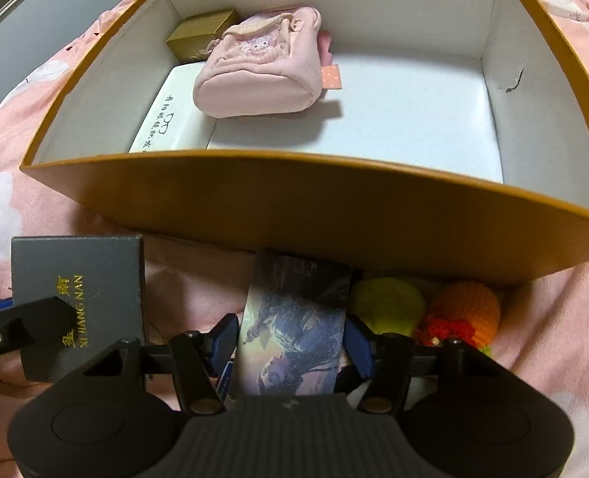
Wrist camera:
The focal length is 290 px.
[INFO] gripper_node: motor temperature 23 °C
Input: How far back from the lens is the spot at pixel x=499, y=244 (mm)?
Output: Estimated at 82 millimeters.
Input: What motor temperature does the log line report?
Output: The log line reports a motor temperature of 23 °C.
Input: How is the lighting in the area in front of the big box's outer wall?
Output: It is dim there, with shadow falling below the wall, while the inside of the box is brighter.
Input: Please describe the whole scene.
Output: A large open box with a white inside and a brown-gold outside sits on pink fabric, holding a small pink bag and a couple of smaller boxes. In front of it are a dark box with gold lettering, an illustrated pack and some round yellow-green and orange items. A black gripper reaches in from the bottom of the view.
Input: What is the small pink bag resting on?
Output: A white box with black writing
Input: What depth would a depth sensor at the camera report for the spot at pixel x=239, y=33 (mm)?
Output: 184 millimeters from the camera.
